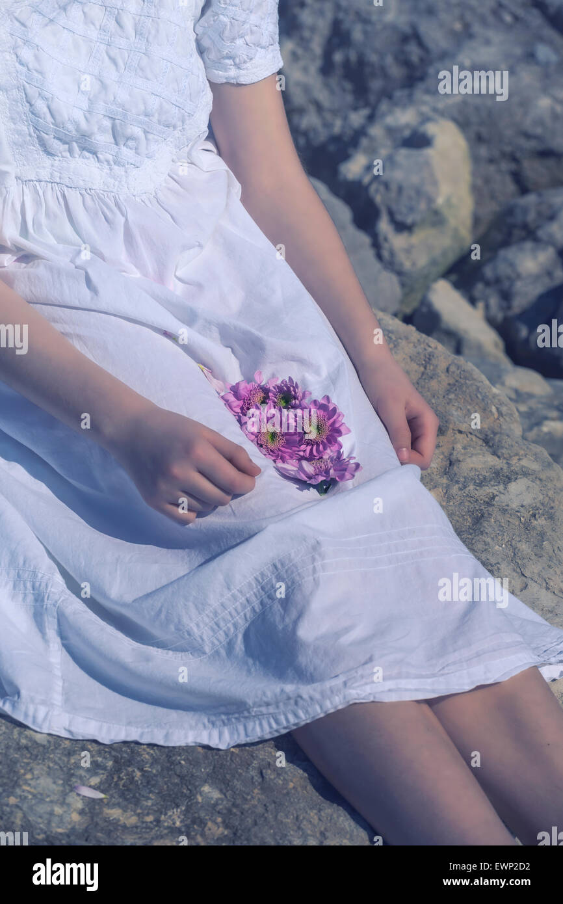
Query: Estimate the distance from the camera to the bouquet of flowers. Answer in centimeters. Number only.
Result: 86
Query: Could a parallel gripper set to 40cm close around the rock @ column 413, row 199?
Result: Yes.
Query: How long is the rock @ column 413, row 199, measured along its longest visible side in centimeters? Number only.
Result: 30
